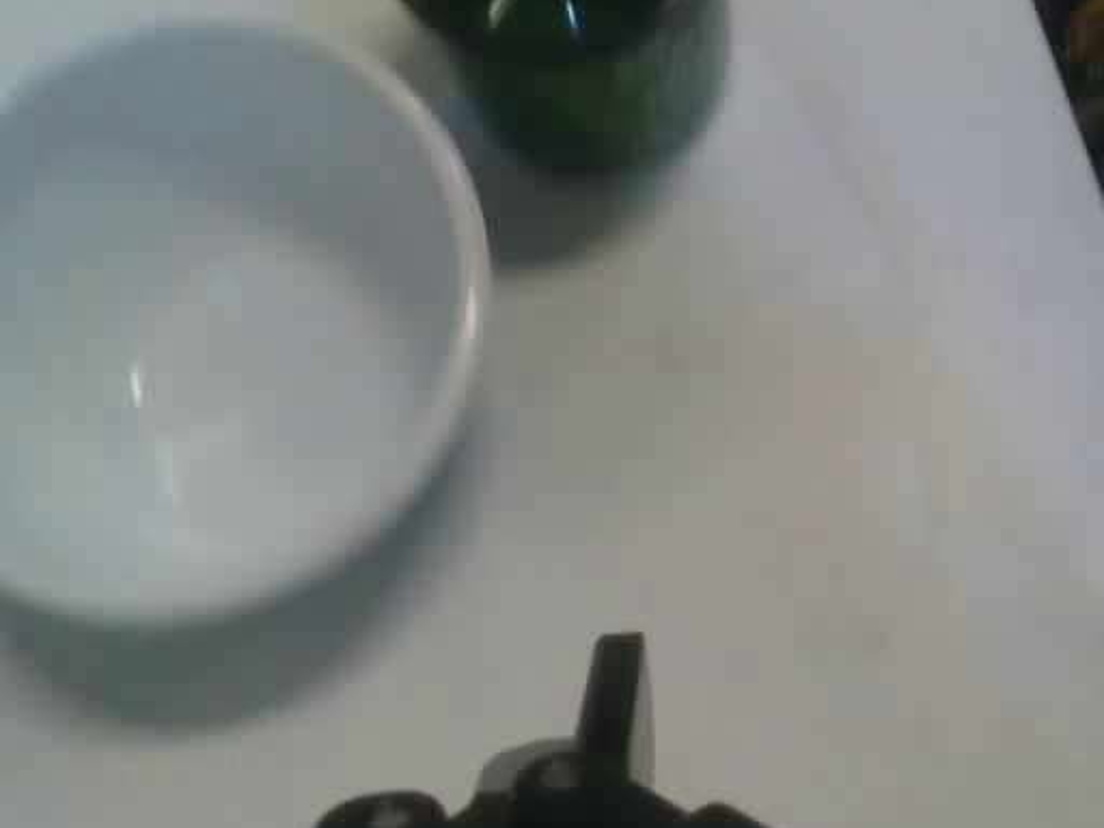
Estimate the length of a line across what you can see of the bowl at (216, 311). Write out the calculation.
Real size ≈ 14.2 cm
Edge pixels: (244, 29), (244, 609)
Size in pixels = 609 - 29 = 580 px
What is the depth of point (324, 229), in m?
0.355
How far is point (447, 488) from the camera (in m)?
0.354
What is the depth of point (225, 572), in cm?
30.4
